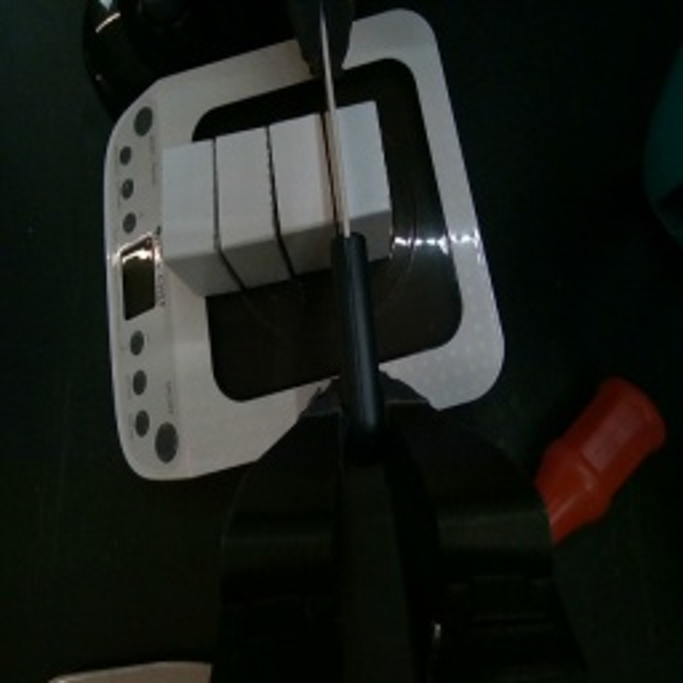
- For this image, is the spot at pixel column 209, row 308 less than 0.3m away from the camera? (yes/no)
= yes
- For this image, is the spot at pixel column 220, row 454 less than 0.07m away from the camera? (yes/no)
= no
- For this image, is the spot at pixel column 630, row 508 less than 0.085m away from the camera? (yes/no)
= no
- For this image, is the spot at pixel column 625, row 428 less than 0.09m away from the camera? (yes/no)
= no
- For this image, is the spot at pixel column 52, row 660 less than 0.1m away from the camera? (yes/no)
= no
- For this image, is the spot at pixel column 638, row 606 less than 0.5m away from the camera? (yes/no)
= yes
